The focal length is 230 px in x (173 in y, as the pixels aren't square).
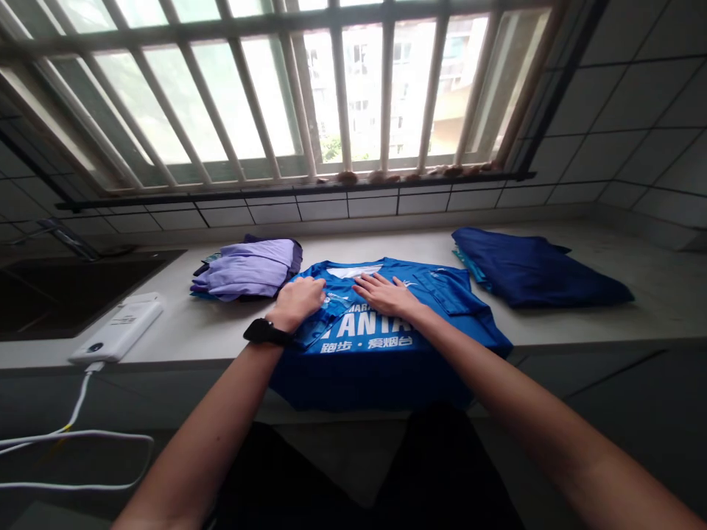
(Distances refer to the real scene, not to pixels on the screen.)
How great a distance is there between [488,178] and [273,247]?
2.078ft

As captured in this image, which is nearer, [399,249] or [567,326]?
[567,326]

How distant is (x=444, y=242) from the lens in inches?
25.91

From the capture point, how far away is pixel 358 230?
0.769 m

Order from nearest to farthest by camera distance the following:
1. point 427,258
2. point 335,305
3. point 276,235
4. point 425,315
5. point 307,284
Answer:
point 425,315, point 307,284, point 335,305, point 427,258, point 276,235

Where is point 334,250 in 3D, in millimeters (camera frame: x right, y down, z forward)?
(-55, -51, 646)

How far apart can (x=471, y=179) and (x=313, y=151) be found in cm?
44.2

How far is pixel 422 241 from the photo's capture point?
2.247ft

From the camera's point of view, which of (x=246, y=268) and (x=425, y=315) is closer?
(x=425, y=315)

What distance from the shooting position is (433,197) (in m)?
0.706

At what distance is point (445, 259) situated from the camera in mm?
573

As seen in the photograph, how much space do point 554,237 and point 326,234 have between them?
2.112 feet

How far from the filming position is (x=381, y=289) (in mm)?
448

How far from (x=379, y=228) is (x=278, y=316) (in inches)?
21.99

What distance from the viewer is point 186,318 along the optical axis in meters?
0.424

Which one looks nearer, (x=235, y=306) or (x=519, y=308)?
(x=519, y=308)

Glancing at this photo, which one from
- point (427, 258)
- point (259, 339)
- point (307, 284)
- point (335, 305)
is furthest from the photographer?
point (427, 258)

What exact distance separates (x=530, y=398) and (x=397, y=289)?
0.863 ft

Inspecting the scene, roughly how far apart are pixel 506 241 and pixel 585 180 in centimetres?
42.8

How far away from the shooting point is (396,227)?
30.59 inches

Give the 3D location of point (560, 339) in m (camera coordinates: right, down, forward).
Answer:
(0.343, 0.166, 0.394)

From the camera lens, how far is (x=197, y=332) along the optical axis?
15.44 inches

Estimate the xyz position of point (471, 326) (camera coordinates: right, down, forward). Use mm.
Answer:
(192, 135, 384)
